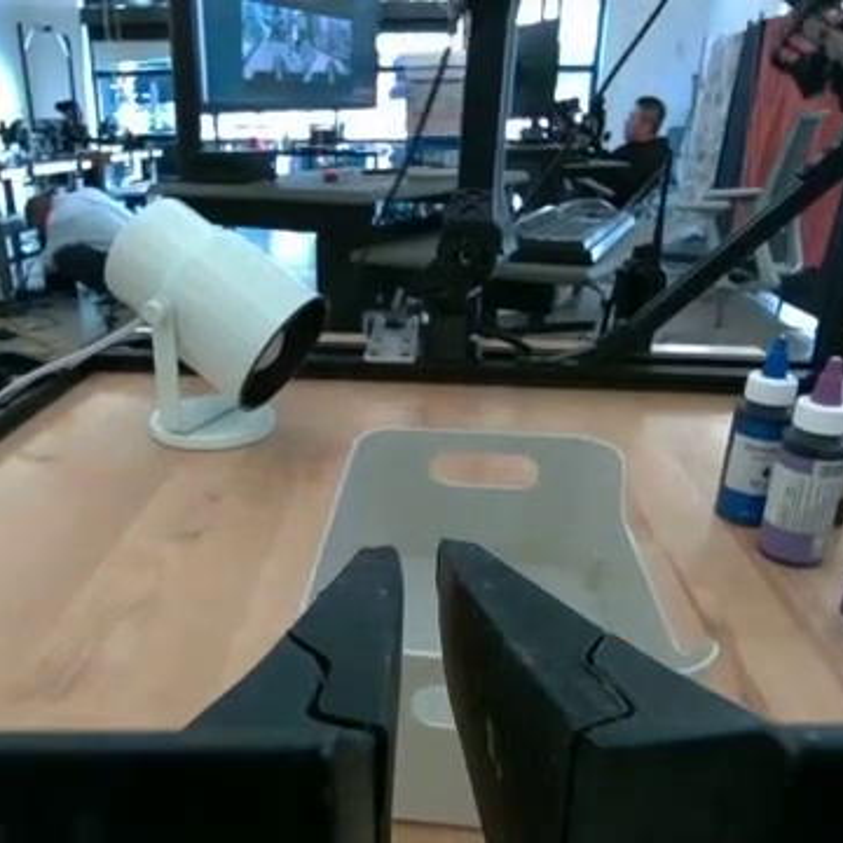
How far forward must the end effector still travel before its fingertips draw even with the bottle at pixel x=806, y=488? 11.3 in
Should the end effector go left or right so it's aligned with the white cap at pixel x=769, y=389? Right
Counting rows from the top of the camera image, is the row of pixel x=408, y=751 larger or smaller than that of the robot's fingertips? Larger
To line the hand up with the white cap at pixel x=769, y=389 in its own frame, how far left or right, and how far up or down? 9.7 in to the right, 3.0 in down
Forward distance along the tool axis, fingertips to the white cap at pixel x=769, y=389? 13.4 in
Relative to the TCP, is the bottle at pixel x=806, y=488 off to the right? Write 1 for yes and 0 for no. 1
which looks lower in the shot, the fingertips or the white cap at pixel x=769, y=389 The fingertips
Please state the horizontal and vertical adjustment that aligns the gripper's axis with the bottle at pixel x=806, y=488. 9.8 in to the right, 4.7 in down
